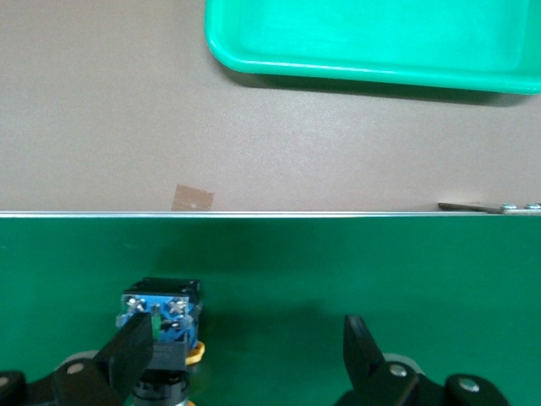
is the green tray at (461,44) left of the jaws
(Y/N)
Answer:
N
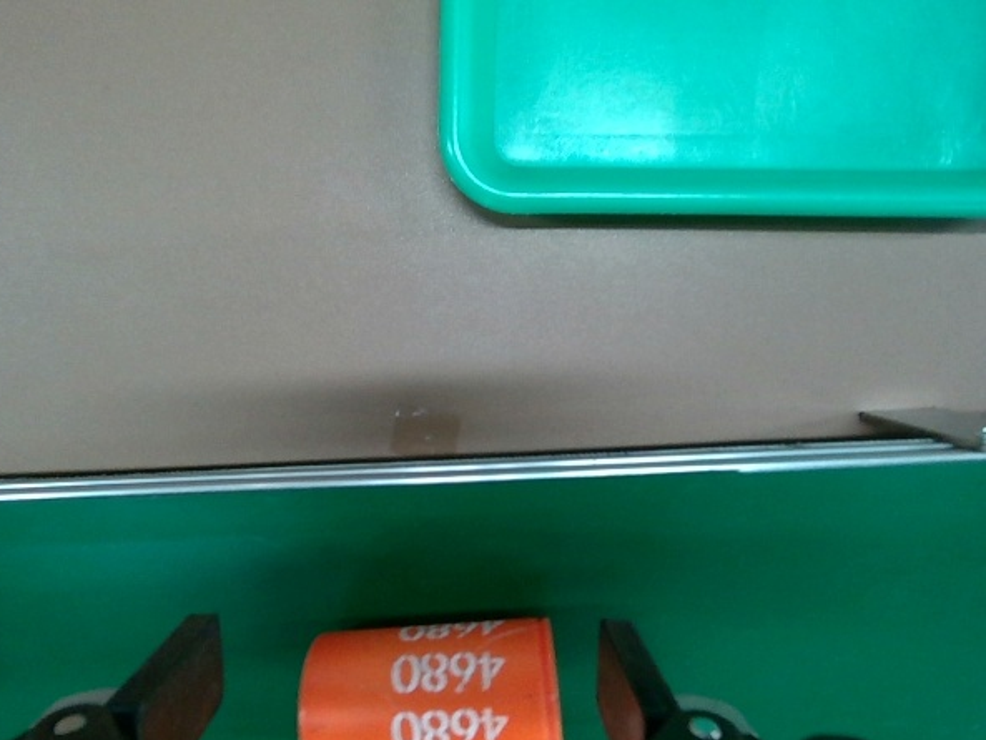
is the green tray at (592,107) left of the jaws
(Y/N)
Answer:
N
